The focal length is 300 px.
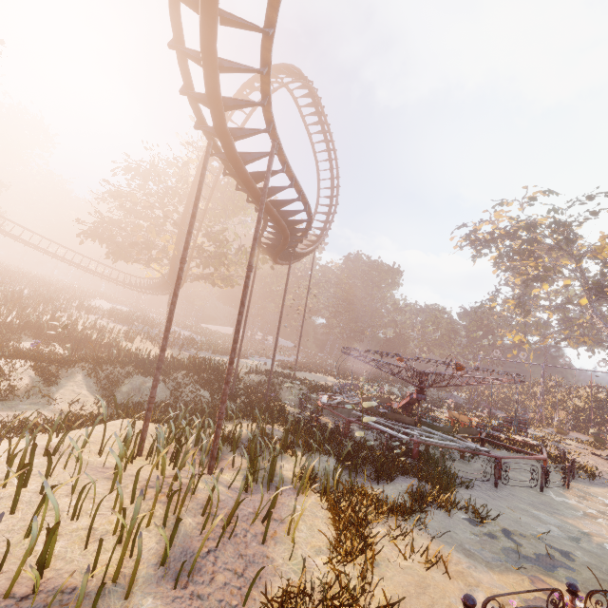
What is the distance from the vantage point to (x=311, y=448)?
11.4 metres

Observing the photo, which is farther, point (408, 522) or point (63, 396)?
point (63, 396)

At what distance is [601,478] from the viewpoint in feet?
45.4

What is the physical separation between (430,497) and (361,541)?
3.93m

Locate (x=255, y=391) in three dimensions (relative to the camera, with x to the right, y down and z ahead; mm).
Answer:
(-3367, 6048, 20922)

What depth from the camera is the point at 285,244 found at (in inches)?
586

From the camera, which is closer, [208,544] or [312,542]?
[208,544]

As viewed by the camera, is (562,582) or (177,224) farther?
(177,224)

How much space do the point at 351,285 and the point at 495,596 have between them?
247 ft

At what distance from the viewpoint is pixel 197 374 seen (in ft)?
59.8

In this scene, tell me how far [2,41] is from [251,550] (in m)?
27.4

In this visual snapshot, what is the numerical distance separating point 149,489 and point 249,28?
9.69 meters

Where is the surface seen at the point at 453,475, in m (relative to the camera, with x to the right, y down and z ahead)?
(5.33, 6.11, 10.84)

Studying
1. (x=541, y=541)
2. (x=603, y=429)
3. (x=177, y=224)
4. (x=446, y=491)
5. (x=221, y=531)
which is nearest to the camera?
(x=221, y=531)

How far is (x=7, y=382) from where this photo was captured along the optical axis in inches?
431

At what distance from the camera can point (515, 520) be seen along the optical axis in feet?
28.3

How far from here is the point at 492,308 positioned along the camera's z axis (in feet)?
145

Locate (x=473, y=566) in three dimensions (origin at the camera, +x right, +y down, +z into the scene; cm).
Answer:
(348, 540, 625)

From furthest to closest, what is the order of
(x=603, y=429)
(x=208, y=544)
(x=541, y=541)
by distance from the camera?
(x=603, y=429)
(x=541, y=541)
(x=208, y=544)

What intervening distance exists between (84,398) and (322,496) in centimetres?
1048

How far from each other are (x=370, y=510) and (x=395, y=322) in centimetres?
6520

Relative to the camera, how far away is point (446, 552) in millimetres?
6574

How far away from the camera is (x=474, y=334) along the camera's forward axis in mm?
68562
